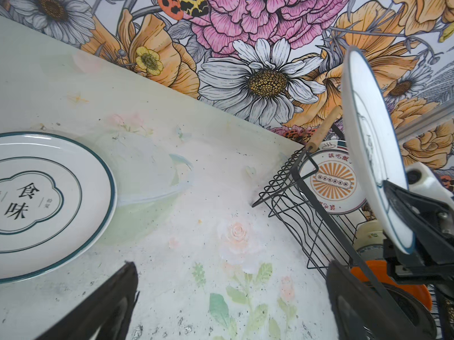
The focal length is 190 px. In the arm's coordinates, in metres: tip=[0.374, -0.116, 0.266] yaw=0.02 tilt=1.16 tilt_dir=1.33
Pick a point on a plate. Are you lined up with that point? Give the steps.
Plate: pixel (41, 191)
Where the gripper would land, going straight down: (139, 299)
Error right in the image ~ -0.156 m
Error up in the image ~ 0.112 m
Image right, in the arm's axes = (cos(yaw), sin(yaw)) = (cos(0.02), sin(0.02)) = (1.000, 0.020)
Image up, in the arm's axes = (-sin(yaw), cos(yaw)) = (-0.020, 1.000)
Move = error right * image right + error up * image up = -0.156 * (1.000, 0.020) + 0.112 * (-0.020, 1.000) = (-0.158, 0.109) m
Target = tip + move = (0.374, -0.116) + (-0.158, 0.109) = (0.216, -0.007) m
Distance to move = sqrt((-0.158)**2 + 0.109**2) = 0.192 m
Lined up (within 0.02 m)? 0.192 >= 0.02, so no
